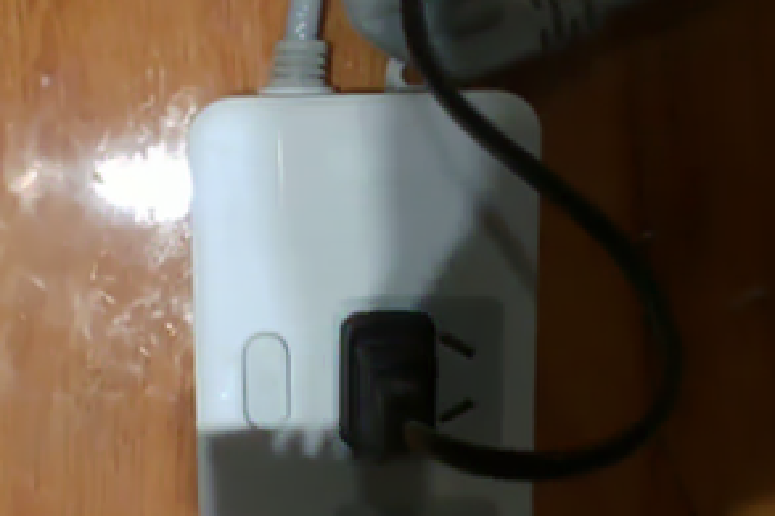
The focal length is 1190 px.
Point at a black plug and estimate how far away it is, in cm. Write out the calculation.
Pixel: (390, 369)
Endpoints: (387, 459), (391, 311)
Span in the image = sqrt((391 - 387)^2 + (459 - 311)^2) = 148 px
Real span: about 2.9 cm
Depth = focal length * real span / span in the image = 1190 * 2.9 / 148 = 23.3 cm
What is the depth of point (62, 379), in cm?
27.6
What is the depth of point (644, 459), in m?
0.28
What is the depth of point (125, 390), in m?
0.28
